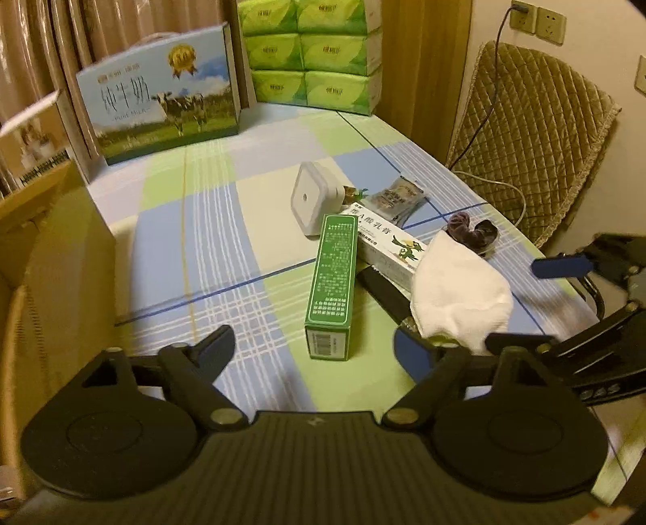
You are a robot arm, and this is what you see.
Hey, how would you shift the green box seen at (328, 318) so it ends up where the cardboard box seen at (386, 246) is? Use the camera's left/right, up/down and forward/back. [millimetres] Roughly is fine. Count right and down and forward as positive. [58, -49, 79]
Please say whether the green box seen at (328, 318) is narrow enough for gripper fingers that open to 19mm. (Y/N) N
